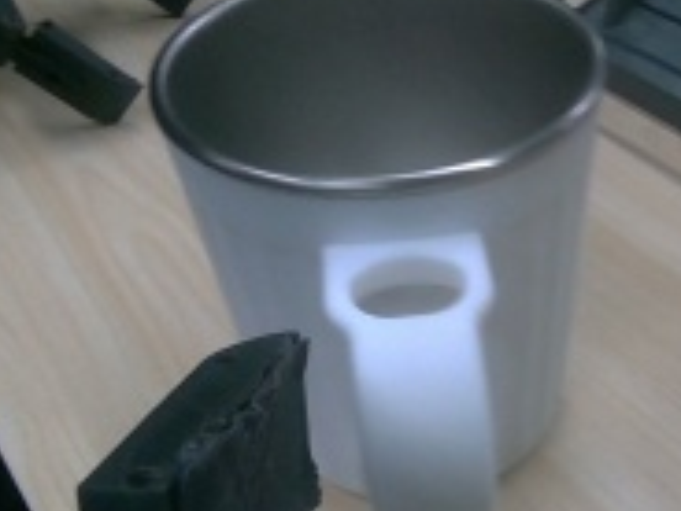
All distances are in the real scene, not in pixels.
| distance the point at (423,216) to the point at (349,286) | 1.8 cm |
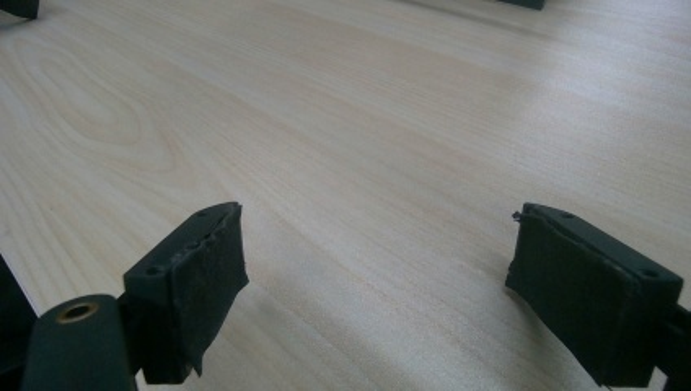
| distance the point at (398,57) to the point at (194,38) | 12.7 cm |
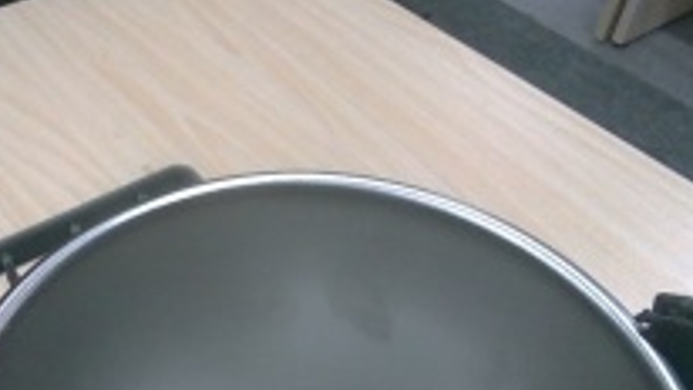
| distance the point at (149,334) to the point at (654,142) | 153.3 cm |
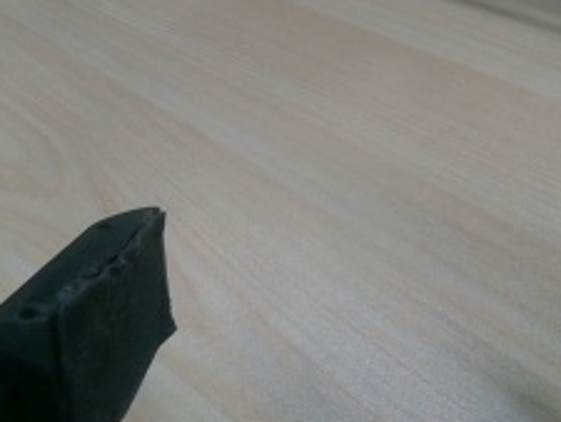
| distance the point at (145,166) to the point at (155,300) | 9.8 cm |
